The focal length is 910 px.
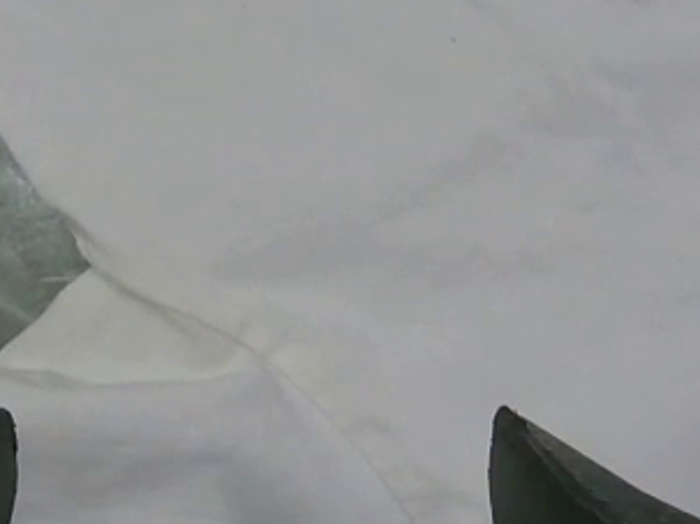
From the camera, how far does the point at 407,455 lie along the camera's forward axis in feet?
0.767

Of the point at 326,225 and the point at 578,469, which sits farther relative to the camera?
the point at 326,225

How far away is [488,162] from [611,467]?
84mm

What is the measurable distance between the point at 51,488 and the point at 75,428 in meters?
0.018

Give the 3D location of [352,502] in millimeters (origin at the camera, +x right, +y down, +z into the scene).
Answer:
(0, 62, 233)

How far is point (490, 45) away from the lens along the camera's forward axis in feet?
0.780

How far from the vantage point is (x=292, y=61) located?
23.8 centimetres

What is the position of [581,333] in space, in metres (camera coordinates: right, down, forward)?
(0.058, 0.018, 0.235)

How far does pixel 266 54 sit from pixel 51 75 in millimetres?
57

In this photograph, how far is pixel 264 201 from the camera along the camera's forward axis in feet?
0.776

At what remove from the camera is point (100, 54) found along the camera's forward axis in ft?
0.781

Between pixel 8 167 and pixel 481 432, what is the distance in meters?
0.142

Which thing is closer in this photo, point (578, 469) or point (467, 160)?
point (578, 469)

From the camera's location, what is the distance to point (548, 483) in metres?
0.116

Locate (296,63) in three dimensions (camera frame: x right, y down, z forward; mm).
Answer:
(-14, -51, 238)

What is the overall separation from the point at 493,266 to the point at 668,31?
73 millimetres

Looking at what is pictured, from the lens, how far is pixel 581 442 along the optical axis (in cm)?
23.4

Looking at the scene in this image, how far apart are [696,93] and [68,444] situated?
0.184 m

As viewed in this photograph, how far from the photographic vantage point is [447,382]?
0.770ft

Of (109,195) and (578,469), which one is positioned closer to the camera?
(578,469)

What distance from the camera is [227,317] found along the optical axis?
23.5 centimetres
